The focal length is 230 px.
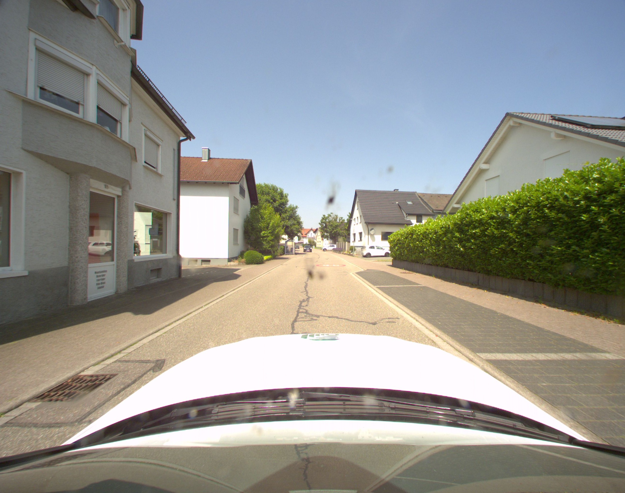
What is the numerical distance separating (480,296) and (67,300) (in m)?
10.5

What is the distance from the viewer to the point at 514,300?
6175 mm

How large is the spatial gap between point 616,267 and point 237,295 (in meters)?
8.93

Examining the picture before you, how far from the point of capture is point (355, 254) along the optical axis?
104 ft

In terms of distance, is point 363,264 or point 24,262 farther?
point 363,264

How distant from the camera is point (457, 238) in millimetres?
8598

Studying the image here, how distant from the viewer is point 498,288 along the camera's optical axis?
7.79m

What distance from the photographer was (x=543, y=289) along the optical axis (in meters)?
6.33

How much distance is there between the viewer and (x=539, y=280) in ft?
20.4

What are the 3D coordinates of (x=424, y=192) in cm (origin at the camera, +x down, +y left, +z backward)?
(-811, -1678, -3650)

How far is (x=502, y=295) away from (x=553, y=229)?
237cm

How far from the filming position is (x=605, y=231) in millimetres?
4459

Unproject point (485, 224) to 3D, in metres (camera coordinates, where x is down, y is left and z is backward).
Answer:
(-0.63, -5.29, -7.36)

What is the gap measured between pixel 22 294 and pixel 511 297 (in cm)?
1124

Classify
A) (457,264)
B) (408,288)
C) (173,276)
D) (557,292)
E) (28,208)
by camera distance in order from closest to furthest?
1. (28,208)
2. (557,292)
3. (408,288)
4. (457,264)
5. (173,276)

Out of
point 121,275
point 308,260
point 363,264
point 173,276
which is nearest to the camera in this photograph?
point 121,275

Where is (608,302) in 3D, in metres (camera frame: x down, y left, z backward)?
(1.21, -6.22, -4.98)

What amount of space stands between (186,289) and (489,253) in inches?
392

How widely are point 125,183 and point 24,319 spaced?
384 cm

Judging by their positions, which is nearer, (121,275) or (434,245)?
(121,275)

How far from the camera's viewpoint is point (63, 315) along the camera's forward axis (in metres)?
4.72

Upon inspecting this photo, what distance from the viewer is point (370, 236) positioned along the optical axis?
31.3 m

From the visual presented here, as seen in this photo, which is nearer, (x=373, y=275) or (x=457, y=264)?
(x=457, y=264)
